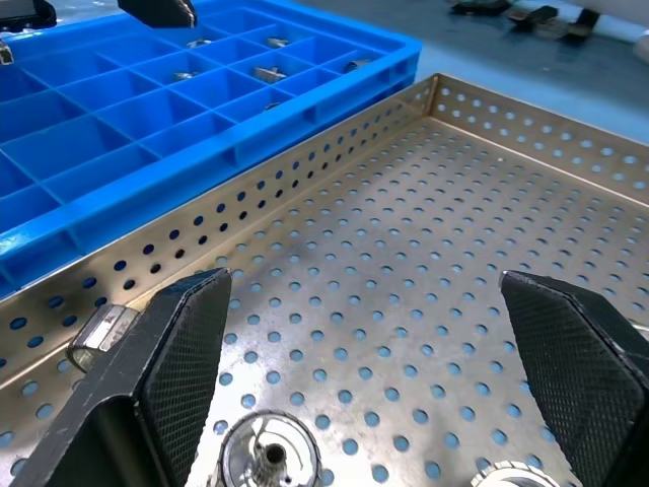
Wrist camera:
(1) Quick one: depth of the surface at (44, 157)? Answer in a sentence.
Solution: Along the camera's viewing axis, the surface at (44, 157) is 259 millimeters out.
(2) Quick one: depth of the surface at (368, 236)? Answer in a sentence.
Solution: Along the camera's viewing axis, the surface at (368, 236) is 258 millimeters out.
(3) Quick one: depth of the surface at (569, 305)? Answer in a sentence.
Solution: Along the camera's viewing axis, the surface at (569, 305) is 76 millimeters out.
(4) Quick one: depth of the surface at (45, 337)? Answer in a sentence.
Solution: Along the camera's viewing axis, the surface at (45, 337) is 187 millimeters out.
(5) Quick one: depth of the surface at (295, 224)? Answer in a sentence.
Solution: Along the camera's viewing axis, the surface at (295, 224) is 264 millimeters out.
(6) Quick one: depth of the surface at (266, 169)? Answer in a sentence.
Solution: Along the camera's viewing axis, the surface at (266, 169) is 243 millimeters out.
